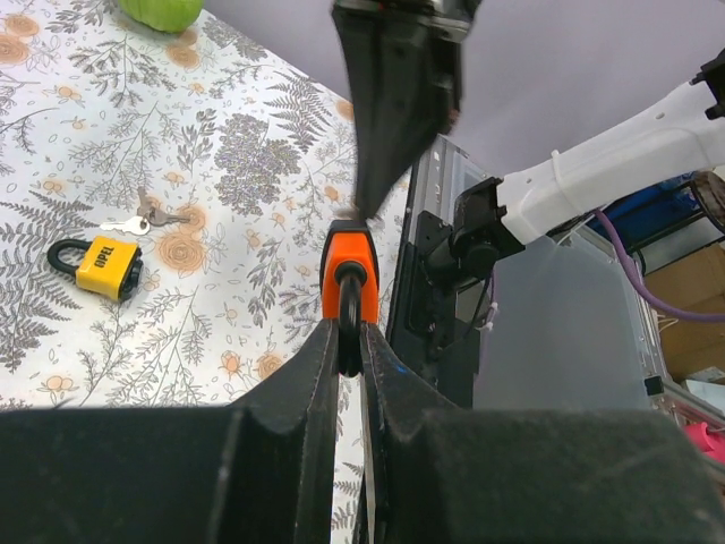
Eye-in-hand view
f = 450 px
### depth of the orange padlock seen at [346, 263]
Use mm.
Looks like 151 millimetres.

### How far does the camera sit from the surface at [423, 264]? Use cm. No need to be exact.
Somewhere near 57 centimetres.

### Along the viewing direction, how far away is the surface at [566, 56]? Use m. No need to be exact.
0.62 metres from the camera.

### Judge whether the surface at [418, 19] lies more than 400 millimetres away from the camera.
No.

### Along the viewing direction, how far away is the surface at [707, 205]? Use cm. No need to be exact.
Roughly 199 centimetres from the viewpoint.

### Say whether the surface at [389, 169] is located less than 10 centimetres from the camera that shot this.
No.

